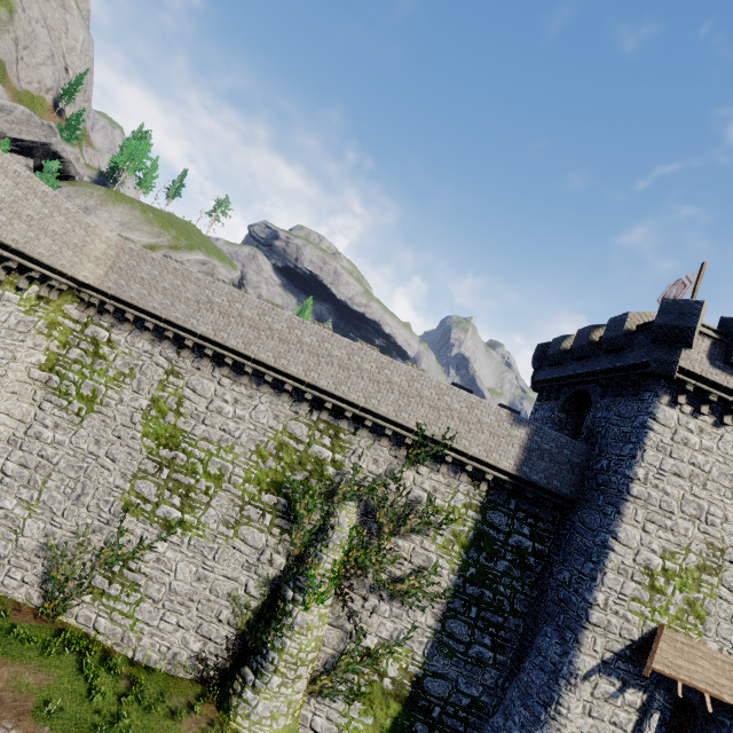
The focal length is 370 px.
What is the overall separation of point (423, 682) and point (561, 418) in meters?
14.7

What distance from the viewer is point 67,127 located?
2303 inches

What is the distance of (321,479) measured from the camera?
1638 centimetres

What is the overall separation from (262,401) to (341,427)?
3.85 metres

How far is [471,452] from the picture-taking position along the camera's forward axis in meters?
16.6

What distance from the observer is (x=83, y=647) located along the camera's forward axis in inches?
571

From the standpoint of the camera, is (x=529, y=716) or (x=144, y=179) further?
(x=144, y=179)

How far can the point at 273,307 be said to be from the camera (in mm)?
16984

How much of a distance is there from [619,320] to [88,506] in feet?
84.2

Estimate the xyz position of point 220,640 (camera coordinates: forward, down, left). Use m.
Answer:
(15.58, 11.66, 6.21)

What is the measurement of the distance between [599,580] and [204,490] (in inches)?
646

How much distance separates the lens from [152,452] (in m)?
16.4

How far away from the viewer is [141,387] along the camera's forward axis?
54.9 ft

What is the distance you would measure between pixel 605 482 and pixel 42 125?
63.8 meters

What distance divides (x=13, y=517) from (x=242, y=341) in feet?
40.2

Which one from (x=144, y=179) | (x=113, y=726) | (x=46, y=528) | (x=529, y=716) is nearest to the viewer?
(x=113, y=726)

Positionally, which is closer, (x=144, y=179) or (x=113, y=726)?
(x=113, y=726)

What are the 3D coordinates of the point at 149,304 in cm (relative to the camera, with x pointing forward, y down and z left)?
(1672, -285, 990)

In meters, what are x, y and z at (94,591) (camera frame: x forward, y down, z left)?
(15.58, 9.57, 11.56)

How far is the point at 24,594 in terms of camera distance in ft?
50.6

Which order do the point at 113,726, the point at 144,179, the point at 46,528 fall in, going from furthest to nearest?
the point at 144,179 > the point at 46,528 > the point at 113,726

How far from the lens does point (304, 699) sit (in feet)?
50.6

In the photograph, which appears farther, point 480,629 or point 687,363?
point 480,629
